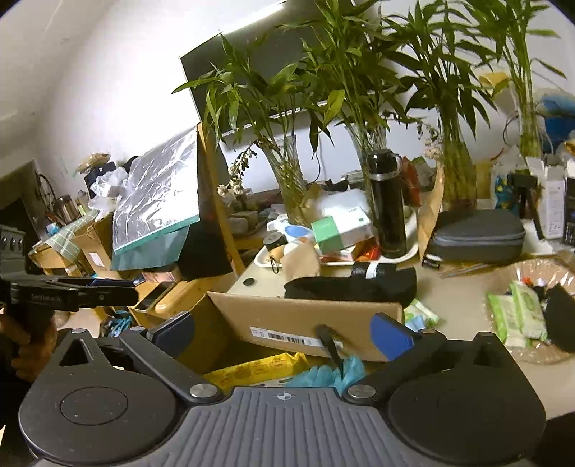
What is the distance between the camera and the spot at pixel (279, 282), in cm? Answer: 64.0 centimetres.
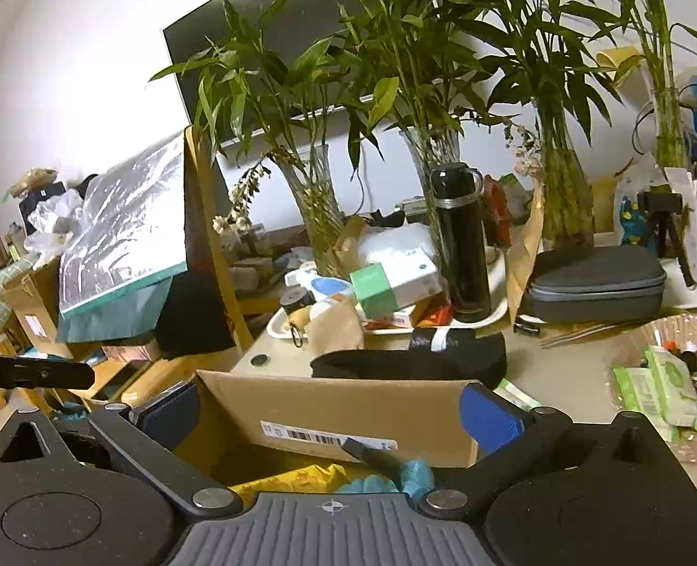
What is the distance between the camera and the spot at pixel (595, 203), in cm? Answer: 74.4 centimetres.
